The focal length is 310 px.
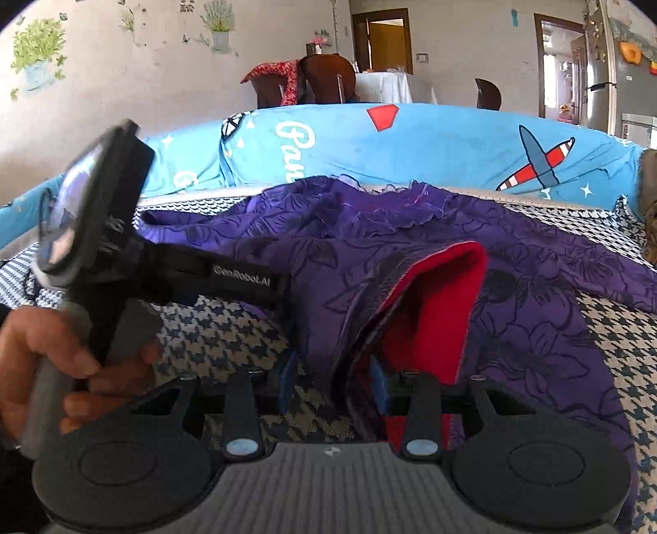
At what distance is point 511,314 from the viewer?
229 millimetres

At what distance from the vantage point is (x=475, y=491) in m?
0.04

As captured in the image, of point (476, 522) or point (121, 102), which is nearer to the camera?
point (476, 522)

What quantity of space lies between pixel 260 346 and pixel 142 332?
10.6 cm

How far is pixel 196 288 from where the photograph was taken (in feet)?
0.49

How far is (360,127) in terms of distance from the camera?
514 millimetres

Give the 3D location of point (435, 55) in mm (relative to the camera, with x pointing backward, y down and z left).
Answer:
(-2979, -2974, -1355)

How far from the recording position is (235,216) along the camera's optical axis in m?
0.38

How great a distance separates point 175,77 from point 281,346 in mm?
1851

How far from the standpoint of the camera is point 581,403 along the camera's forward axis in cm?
14.3

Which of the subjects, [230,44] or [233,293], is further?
[230,44]

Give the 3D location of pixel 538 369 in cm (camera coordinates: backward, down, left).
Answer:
(-17.8, 6.1, -15.0)

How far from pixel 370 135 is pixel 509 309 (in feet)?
1.36

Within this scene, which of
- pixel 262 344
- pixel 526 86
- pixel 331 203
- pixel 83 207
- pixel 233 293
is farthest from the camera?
pixel 526 86

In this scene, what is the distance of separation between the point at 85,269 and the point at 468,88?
423.0cm

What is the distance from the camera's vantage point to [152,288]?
0.15m

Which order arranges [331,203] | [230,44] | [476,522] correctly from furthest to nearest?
[230,44] → [331,203] → [476,522]

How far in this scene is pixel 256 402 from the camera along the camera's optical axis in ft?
0.25

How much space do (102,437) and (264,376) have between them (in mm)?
54

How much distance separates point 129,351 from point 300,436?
11.7 cm

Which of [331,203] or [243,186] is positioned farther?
[243,186]

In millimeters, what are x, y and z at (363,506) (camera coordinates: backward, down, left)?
(-41, 37, -5)

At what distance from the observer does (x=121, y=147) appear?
0.11 meters
